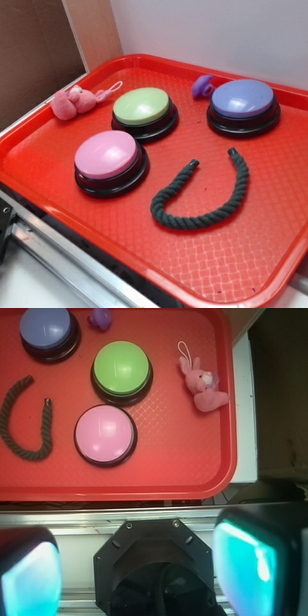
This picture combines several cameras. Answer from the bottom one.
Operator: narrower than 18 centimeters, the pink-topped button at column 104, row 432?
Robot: yes
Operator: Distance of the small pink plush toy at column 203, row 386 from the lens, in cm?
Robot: 27.6 centimeters
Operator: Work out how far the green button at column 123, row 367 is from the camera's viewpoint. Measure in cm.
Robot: 26.7 centimeters
